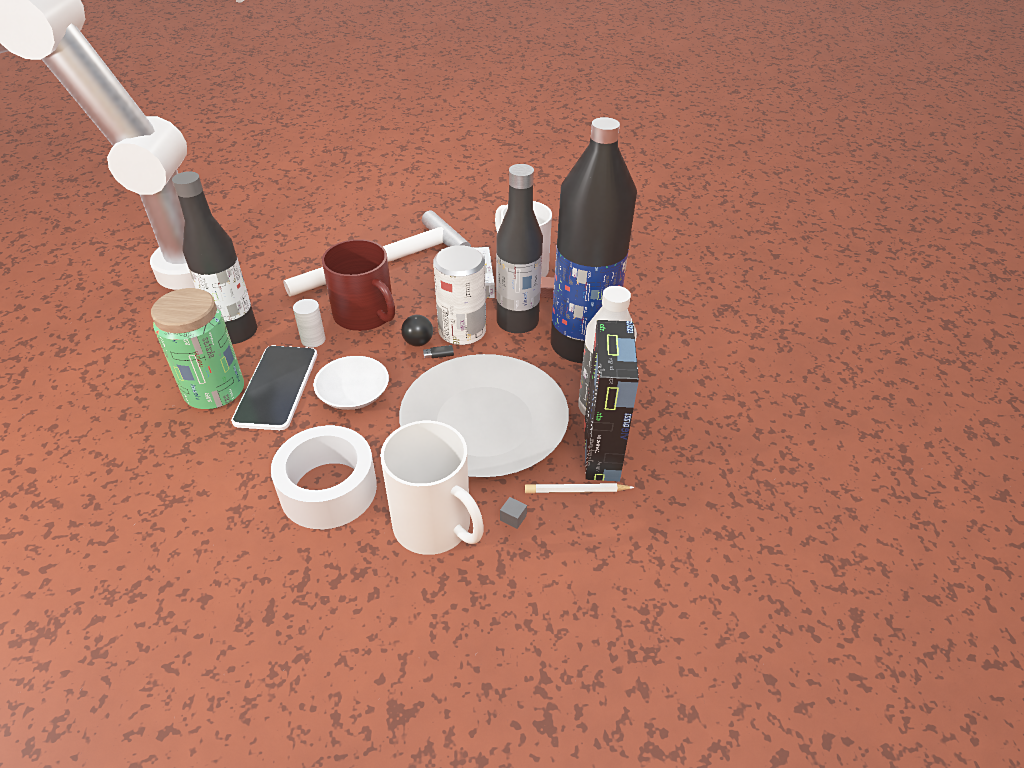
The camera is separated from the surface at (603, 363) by 0.735 metres.
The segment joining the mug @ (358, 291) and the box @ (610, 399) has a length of 0.404 metres.
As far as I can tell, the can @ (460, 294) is 0.933 metres from the camera.
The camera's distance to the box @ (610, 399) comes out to 0.742 metres.
